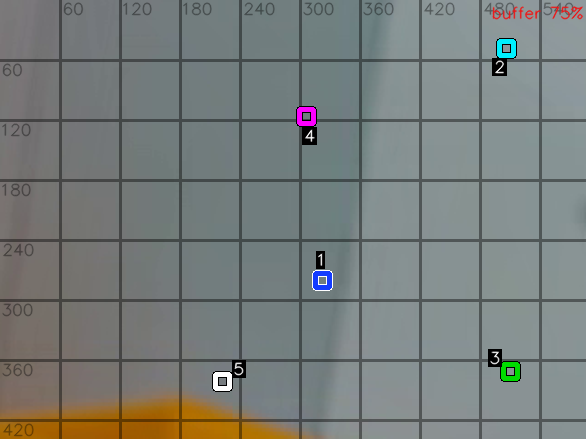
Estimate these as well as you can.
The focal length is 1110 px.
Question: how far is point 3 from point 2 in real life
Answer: about 26.5 cm

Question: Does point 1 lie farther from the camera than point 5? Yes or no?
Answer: yes

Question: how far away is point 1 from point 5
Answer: about 15.3 cm

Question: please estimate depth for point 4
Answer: about 83.4 cm

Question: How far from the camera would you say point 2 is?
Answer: about 90.7 cm

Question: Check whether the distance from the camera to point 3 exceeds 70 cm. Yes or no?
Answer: yes

